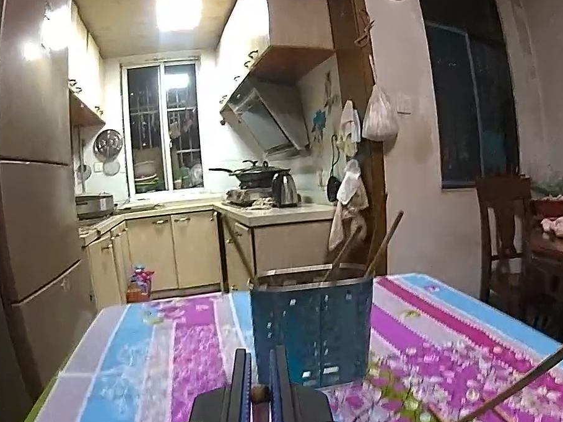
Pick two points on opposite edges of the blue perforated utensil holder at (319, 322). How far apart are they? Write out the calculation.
True size ≈ 14.1 cm
Edges: (253, 328), (369, 324)
Size in the image = √((369 - 253)² + (328 - 324)²) = 116 px
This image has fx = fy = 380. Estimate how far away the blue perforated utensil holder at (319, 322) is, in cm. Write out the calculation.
Depth = focal length × true size / size in the image = 380 × 14.1 / 116 = 46.2 cm
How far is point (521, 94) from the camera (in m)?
1.885
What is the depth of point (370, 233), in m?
1.768
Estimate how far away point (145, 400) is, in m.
0.452
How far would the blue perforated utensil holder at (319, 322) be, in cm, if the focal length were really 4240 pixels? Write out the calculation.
Depth = focal length × true size / size in the image = 4240 × 14.1 / 116 = 515.4 cm
